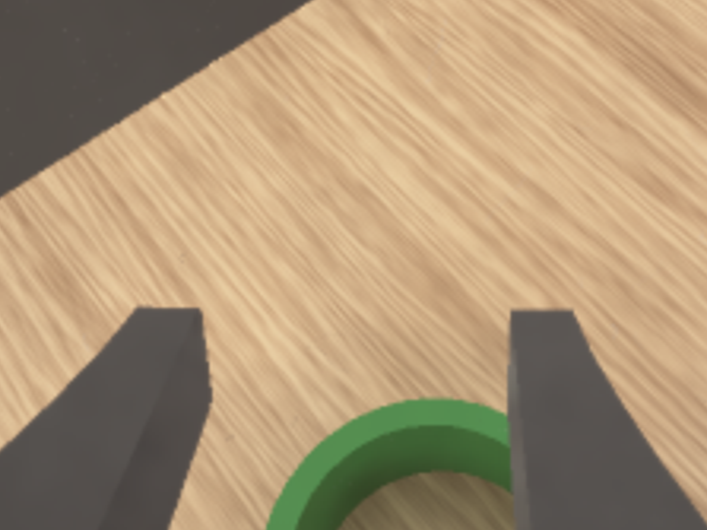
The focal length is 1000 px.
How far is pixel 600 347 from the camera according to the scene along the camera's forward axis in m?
0.338

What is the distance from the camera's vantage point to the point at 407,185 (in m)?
0.377

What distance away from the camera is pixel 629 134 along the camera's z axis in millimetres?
375

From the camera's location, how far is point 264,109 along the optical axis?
400mm

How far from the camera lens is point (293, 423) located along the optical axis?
0.340 m

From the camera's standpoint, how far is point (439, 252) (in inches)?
14.26

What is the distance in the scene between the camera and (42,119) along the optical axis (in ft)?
4.171

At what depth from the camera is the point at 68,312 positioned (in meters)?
0.370
